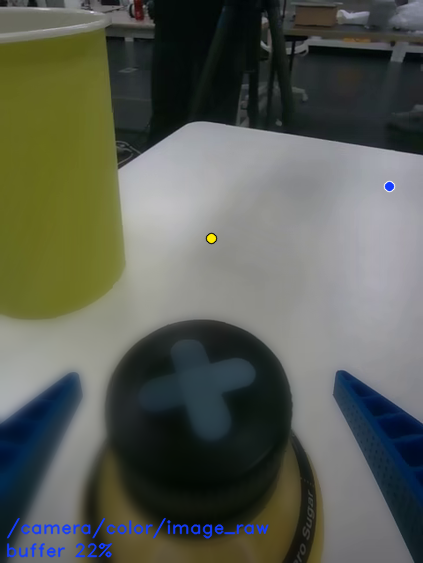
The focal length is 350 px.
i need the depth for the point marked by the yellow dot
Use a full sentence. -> Looking through the camera, the point marked by the yellow dot is about 0.44 m away.
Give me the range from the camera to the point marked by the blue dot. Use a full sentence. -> Measured from the camera, the point marked by the blue dot is 0.55 m away.
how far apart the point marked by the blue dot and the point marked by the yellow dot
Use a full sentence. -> Measured in 3D, the distance from the point marked by the blue dot to the point marked by the yellow dot is 0.32 m.
